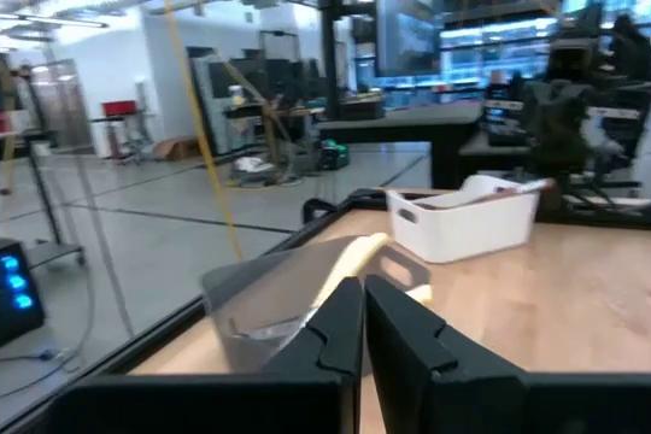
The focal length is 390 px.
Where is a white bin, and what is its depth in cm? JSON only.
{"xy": [447, 235], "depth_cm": 53.1}
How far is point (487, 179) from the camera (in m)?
0.66
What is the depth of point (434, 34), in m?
1.38
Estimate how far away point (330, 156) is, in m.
4.92
